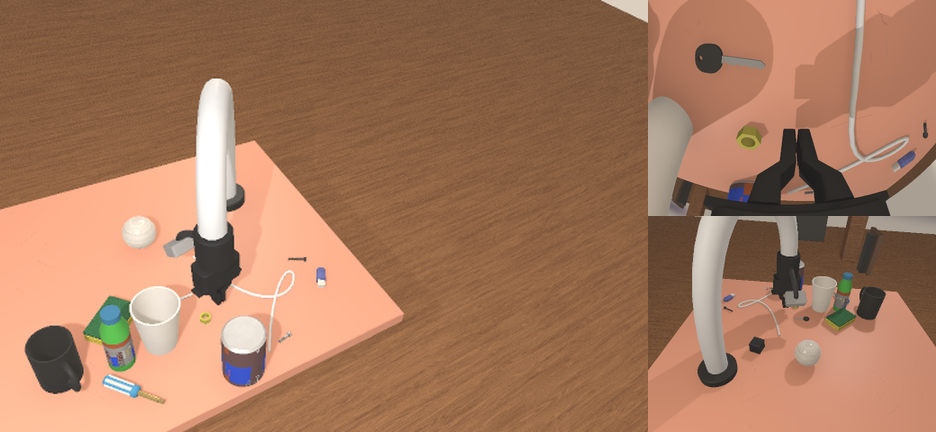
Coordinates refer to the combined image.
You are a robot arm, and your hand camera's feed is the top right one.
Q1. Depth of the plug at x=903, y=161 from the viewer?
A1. About 17.5 centimeters.

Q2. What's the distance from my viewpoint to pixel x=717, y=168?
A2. About 16.0 centimeters.

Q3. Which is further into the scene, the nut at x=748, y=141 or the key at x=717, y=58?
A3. The nut.

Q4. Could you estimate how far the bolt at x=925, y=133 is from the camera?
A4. About 14.5 centimeters.

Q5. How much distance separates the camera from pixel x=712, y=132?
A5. About 12.3 centimeters.

